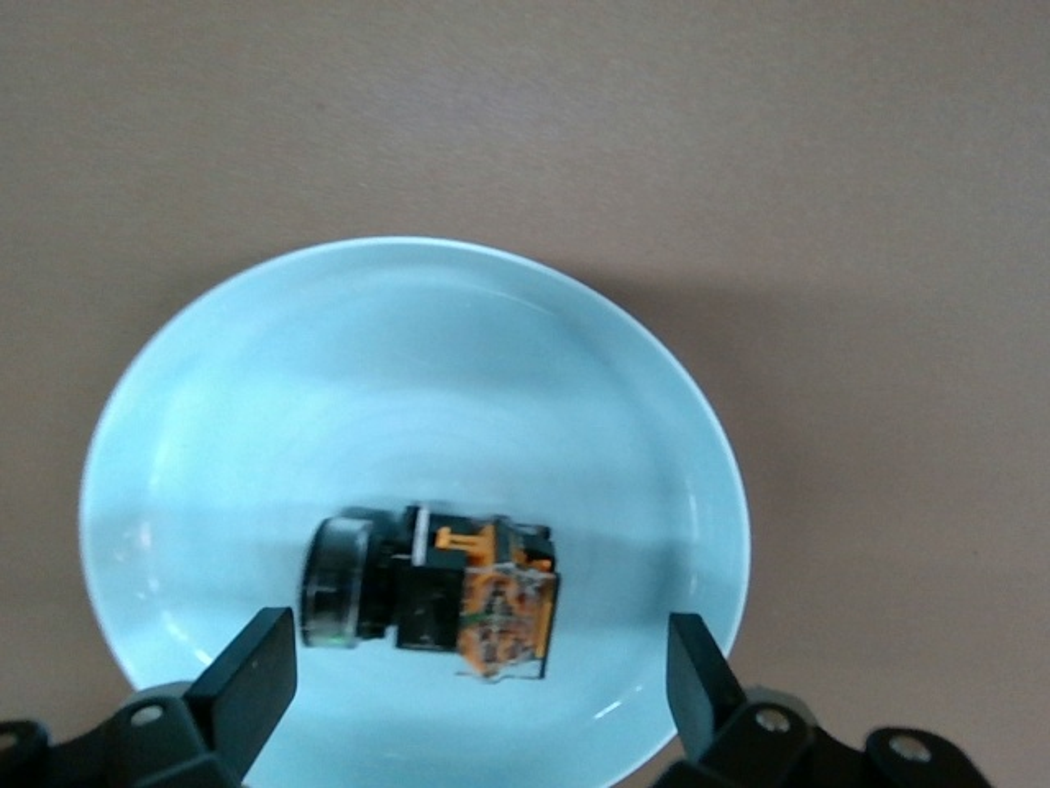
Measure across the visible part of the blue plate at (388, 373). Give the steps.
Actual size ≈ 17.8 cm
Opposite edges: (81, 513), (745, 513)
Size in pixels = 745 − 81 = 664 px
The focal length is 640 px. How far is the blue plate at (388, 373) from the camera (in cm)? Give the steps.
Depth = focal length × actual size ÷ size in pixels = 640 × 17.8 ÷ 664 = 17.2 cm
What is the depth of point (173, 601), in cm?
18.9
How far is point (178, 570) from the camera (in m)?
0.188
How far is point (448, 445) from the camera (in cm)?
18.4
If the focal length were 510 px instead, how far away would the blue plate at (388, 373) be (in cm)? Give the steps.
Depth = focal length × actual size ÷ size in pixels = 510 × 17.8 ÷ 664 = 13.7 cm
